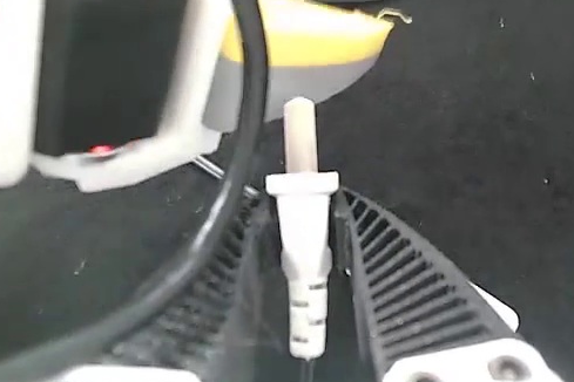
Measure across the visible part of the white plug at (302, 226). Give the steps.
True span ≈ 5.7 cm
Edges: (302, 97), (302, 357)
Span in pixels = 357 - 97 = 260 px
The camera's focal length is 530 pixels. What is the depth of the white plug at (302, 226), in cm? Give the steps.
Depth = focal length * true span / span in pixels = 530 * 5.7 / 260 = 11.6 cm
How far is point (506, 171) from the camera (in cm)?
21.2
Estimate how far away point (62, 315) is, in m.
0.19
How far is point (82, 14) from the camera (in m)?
0.08
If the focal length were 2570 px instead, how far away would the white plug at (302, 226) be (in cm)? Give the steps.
Depth = focal length * true span / span in pixels = 2570 * 5.7 / 260 = 56.3 cm
